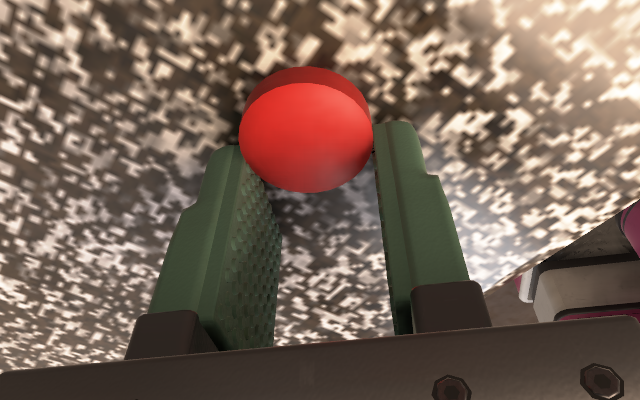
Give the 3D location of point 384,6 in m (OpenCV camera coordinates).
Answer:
(0.013, -0.040, 0.098)

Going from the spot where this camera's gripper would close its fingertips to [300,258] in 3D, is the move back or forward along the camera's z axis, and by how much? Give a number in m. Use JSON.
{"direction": "forward", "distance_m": 0.021}

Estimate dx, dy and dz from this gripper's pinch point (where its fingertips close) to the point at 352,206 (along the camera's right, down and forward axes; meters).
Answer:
(0.009, 0.005, 0.005)

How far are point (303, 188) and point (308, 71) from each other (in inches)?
1.15

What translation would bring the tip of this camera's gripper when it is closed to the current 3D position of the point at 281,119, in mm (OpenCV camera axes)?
(-9, -14, -27)

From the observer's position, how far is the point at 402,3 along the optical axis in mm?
97

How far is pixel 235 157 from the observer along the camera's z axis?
11.6 centimetres

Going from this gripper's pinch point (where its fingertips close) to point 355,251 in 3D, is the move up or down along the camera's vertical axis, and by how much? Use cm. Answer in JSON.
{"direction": "down", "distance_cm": 2.0}

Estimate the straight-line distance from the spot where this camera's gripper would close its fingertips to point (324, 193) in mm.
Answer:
3

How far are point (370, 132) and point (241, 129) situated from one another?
30mm

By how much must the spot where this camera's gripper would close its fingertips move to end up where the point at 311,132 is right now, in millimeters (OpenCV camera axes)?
(-2, -12, -24)

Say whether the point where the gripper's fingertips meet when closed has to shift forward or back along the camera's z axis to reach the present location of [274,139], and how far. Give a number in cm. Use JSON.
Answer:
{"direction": "back", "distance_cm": 2.3}

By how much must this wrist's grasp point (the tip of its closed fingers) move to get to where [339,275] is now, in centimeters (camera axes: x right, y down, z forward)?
(0.6, 2.9, 2.7)

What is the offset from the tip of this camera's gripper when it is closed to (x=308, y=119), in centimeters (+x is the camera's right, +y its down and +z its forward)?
(-0.3, -1.4, -2.7)

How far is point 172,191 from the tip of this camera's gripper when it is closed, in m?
0.042

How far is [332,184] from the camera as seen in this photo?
0.387 ft

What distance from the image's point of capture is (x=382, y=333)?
183mm

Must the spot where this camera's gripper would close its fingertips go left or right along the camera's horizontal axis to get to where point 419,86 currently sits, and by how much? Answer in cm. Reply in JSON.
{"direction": "right", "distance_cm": 2.3}

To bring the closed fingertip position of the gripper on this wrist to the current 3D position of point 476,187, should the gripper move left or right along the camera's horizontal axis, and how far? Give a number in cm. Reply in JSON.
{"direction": "right", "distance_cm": 4.3}

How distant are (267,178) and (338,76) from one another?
0.100 ft
